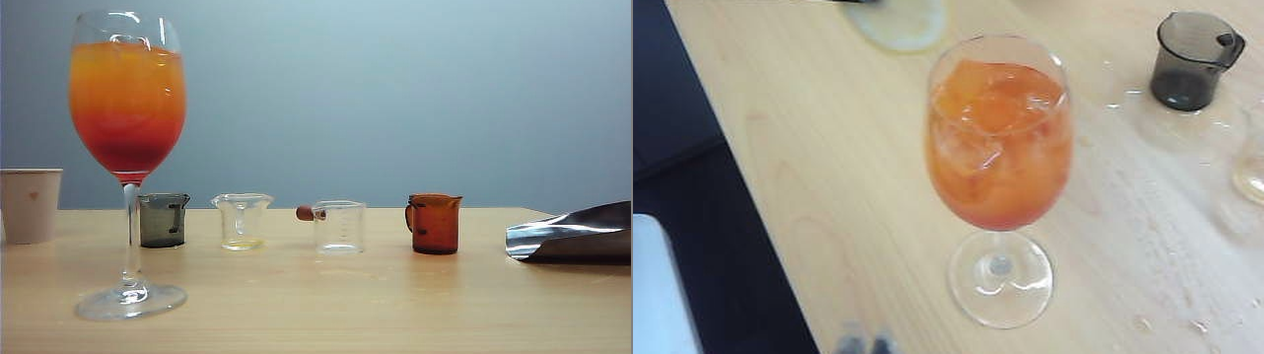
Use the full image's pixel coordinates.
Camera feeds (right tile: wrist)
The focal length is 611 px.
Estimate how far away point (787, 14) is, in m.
0.649
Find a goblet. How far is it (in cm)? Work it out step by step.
Location: (999, 144)
Opposite edges: (933, 181), (1065, 181)
Span in pixels = 1065 - 933 = 132 px
Physical span ≈ 6.4 cm
Depth = focal length · physical span / span in pixels = 611 · 6.4 / 132 = 29.6 cm
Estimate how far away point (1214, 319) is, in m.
0.398
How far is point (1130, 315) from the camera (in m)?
0.405
